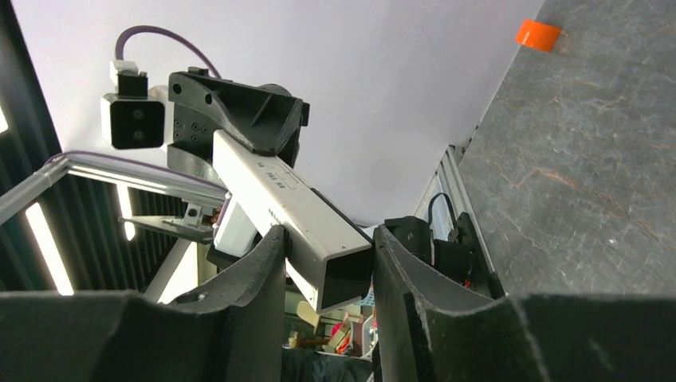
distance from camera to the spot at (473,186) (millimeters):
614
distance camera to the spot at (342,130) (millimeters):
778
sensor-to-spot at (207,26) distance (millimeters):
661
